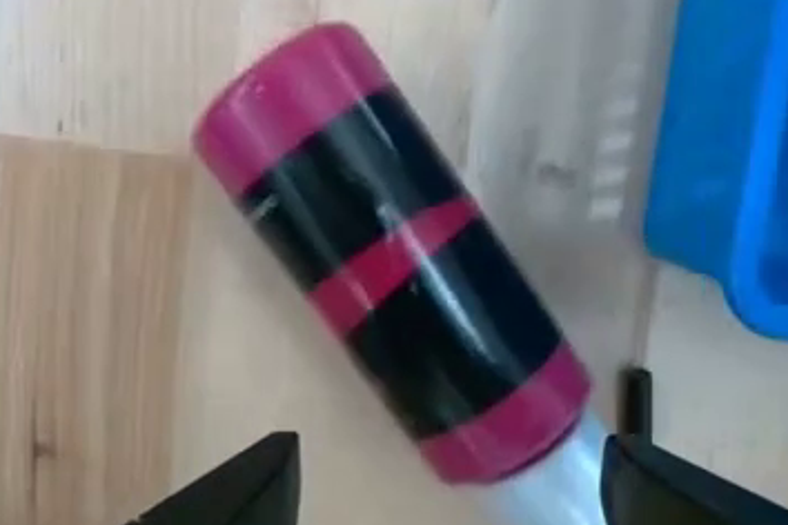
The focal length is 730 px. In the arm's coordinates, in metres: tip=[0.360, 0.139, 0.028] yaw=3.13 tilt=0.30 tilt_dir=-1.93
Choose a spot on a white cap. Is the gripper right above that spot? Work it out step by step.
White cap: pixel (546, 499)
Where the gripper would land: (445, 450)
Gap right in the image ≈ 0.019 m
Gap up in the image ≈ -0.010 m
Image right, in the arm's axes = (cos(yaw), sin(yaw)) = (cos(3.13), sin(3.13)) = (-1.000, 0.012)
Image up, in the arm's axes = (-sin(yaw), cos(yaw)) = (-0.012, -1.000)
Move = gap right × image right + gap up × image up = 0.019 × (-1.000, 0.012) + (-0.010) × (-0.012, -1.000) = (-0.019, 0.010) m
Target = tip + move = (0.360, 0.139) + (-0.019, 0.010) = (0.341, 0.149) m
Distance to move = √((-0.019)² + 0.010²) = 0.021 m
Lined up (within 0.02 m)? 0.021 ≥ 0.02, so no
